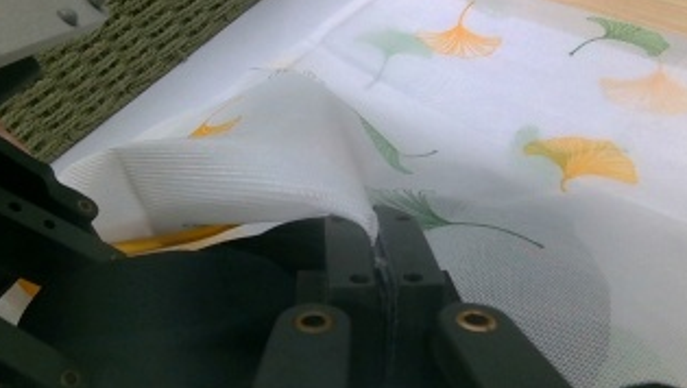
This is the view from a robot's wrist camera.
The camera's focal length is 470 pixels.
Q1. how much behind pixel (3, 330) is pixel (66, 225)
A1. 5 cm

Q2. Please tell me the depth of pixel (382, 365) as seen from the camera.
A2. 8 cm

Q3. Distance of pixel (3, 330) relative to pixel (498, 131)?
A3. 25 cm

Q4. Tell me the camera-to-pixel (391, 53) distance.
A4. 32 cm

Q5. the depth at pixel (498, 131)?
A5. 27 cm

